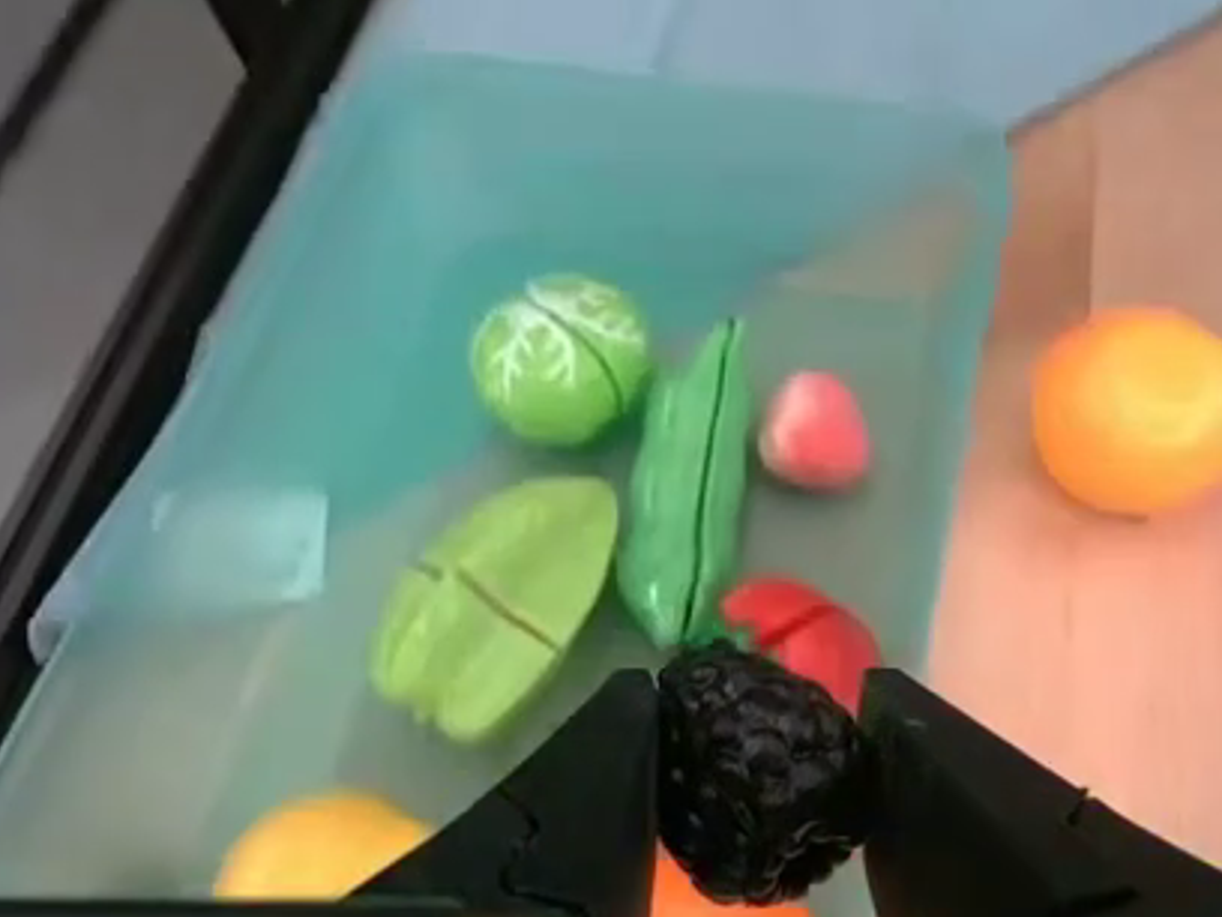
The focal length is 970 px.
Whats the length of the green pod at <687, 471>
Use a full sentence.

Measured end to end, the green pod at <687, 471> is approximately 0.092 m.

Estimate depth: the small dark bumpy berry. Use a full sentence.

The small dark bumpy berry has a depth from the camera of 0.093 m.

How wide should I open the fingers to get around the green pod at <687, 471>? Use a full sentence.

The green pod at <687, 471> measures 0.031 m across.

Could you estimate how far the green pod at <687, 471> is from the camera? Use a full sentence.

In camera coordinates, the green pod at <687, 471> has a depth of 0.262 m.

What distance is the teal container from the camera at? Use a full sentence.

The distance from the camera to the teal container is 0.296 m.

